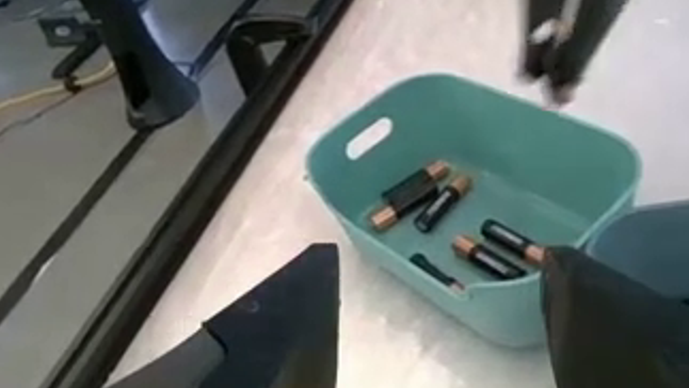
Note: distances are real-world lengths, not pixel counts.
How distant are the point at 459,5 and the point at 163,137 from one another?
1.842m

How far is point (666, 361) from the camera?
68mm

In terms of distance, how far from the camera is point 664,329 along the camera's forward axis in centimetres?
7.5

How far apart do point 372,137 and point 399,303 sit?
0.104 meters

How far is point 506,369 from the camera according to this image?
314mm

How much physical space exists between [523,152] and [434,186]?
0.055m

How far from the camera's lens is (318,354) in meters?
0.088

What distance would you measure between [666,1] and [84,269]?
1.700 m

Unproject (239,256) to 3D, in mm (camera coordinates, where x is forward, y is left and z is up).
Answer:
(417, 62, -37)

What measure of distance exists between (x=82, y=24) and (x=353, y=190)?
3.038m

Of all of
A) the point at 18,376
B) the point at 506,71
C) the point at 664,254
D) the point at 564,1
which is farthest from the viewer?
the point at 18,376

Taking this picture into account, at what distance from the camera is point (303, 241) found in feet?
1.349

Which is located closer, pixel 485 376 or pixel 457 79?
pixel 485 376

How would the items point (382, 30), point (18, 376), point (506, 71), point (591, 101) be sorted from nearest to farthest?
point (591, 101), point (506, 71), point (382, 30), point (18, 376)

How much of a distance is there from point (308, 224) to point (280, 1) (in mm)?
2568

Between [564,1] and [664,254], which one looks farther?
[664,254]

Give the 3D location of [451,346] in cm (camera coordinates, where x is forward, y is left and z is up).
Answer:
(33.1, -5.1, -7.2)

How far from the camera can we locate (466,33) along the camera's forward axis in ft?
1.755

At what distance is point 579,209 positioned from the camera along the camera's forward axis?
1.190 ft

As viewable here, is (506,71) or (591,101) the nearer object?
(591,101)

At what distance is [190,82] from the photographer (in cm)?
244.5

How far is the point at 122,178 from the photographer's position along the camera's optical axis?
85.25 inches

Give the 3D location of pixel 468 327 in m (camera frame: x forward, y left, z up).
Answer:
(0.335, -0.060, -0.064)
